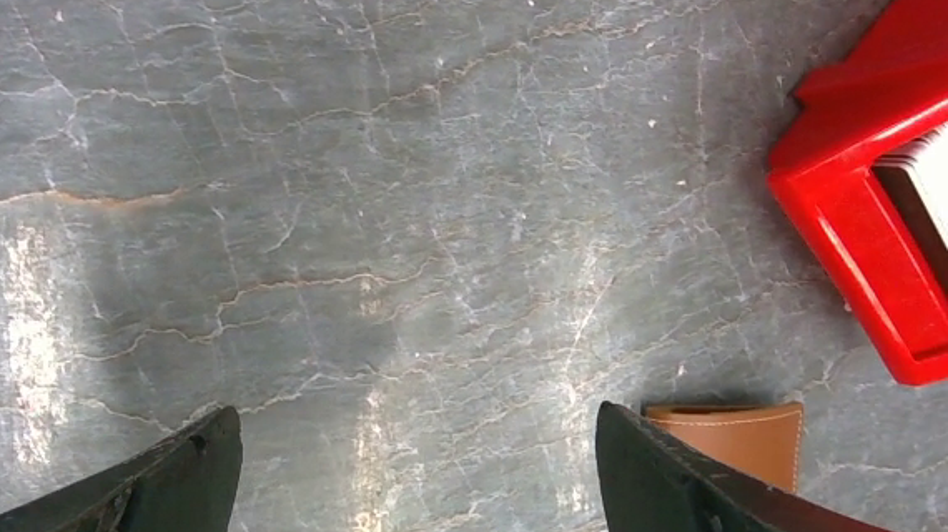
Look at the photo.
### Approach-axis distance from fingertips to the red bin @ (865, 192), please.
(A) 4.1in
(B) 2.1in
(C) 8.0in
(A)

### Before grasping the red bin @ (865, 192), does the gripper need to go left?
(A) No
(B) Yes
(A)

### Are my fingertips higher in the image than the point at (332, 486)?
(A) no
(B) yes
(B)

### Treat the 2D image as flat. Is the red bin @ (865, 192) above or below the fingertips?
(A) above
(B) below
(A)

